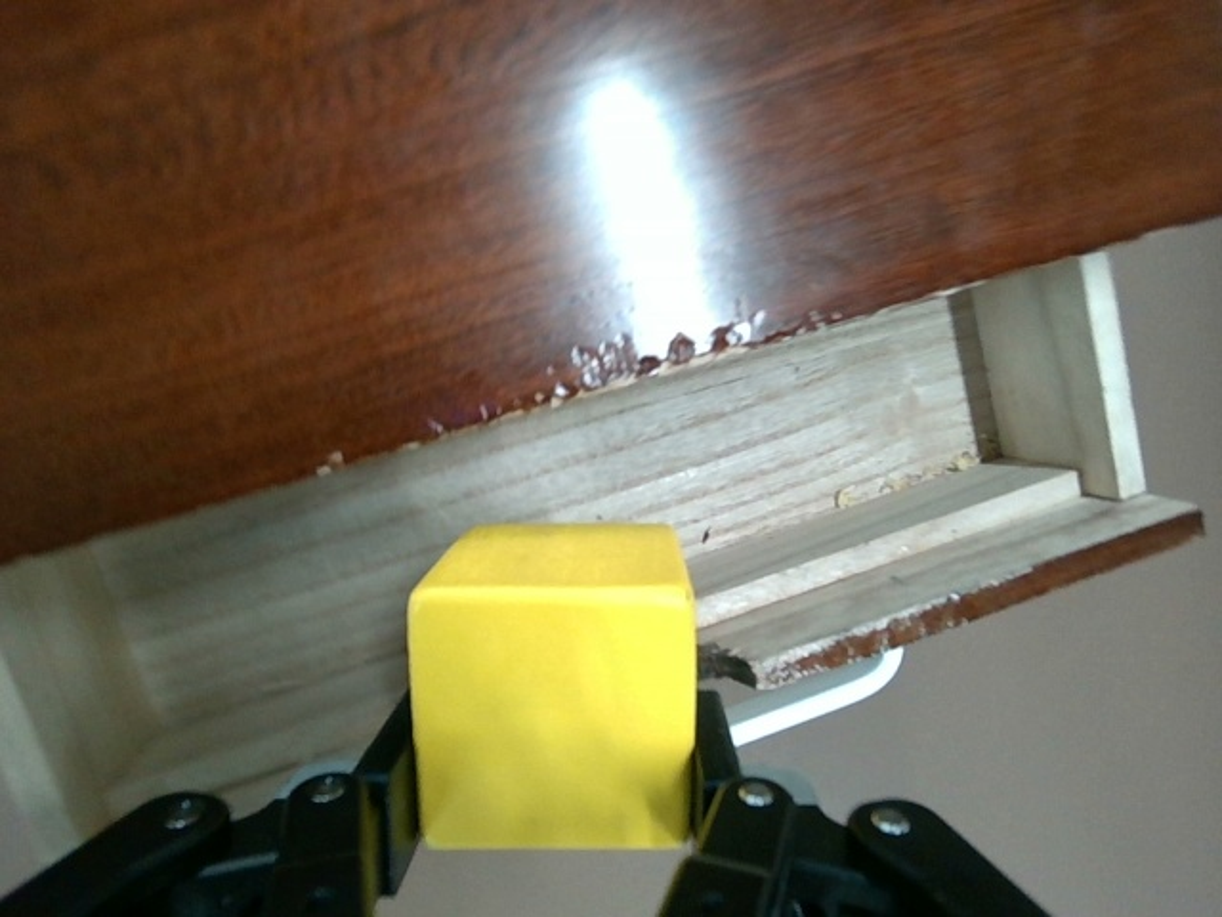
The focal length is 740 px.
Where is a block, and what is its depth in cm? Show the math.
Pixel: (550, 684)
Edge pixels: (410, 689), (696, 685)
Span in the image = sqrt((696 - 410)**2 + (689 - 685)**2) = 286 px
Actual span ~ 5.2 cm
Depth = focal length * actual span / span in the image = 740 * 5.2 / 286 = 13.5 cm
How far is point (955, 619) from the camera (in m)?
0.203
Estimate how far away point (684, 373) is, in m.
0.246
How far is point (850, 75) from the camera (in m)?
0.161
